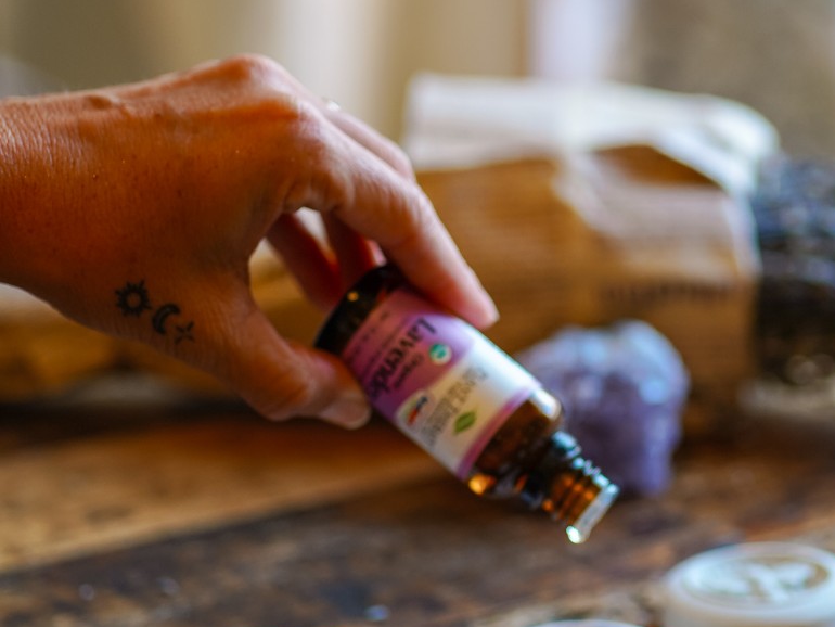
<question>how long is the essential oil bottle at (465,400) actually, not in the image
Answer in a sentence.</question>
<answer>Based on the photo, the length of the essential oil bottle at (465,400) is estimated at 5.9cm.</answer>
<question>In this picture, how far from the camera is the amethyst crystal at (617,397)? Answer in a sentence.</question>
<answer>Relative to the camera, the amethyst crystal at (617,397) sits at a depth of 61.4cm.</answer>
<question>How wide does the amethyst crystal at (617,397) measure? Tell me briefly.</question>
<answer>Width-wise, the amethyst crystal at (617,397) comes in at 2.8cm.</answer>
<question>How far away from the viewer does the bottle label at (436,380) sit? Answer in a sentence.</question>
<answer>The distance between the camera and the bottle label at (436,380) comes out to 50.4cm.</answer>
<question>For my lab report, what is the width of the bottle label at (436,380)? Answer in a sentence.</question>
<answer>The width across the bottle label at (436,380) works out to 3.0cm.</answer>
